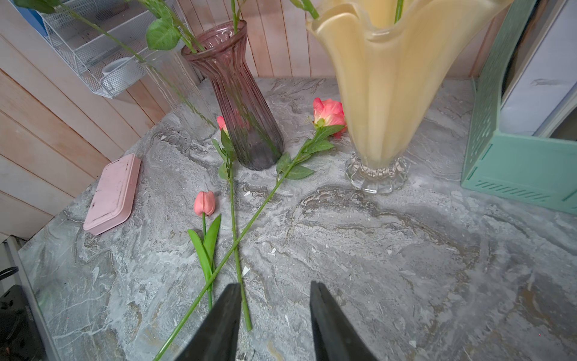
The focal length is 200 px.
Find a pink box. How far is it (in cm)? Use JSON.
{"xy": [111, 206], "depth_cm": 43.3}
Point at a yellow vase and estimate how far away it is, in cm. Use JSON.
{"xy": [393, 60], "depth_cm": 15.4}
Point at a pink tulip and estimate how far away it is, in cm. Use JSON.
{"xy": [205, 203], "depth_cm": 36.2}
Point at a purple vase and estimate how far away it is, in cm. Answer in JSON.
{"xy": [255, 134], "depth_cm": 35.4}
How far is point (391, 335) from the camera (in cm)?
21.2
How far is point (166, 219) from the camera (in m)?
0.406
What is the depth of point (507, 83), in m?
0.238
